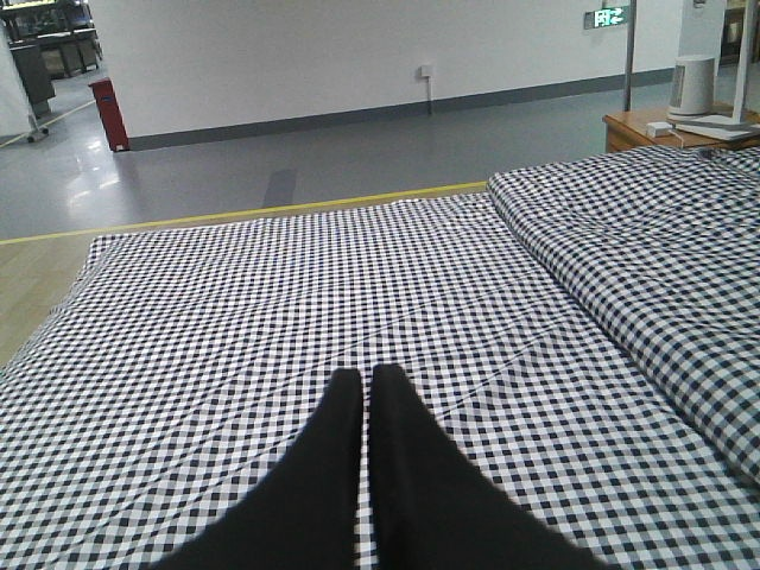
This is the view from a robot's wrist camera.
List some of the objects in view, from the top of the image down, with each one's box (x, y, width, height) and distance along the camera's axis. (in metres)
- white cylindrical container: [667, 55, 48, 65]; 1.827 m
- wooden desk: [603, 108, 157, 44]; 1.915 m

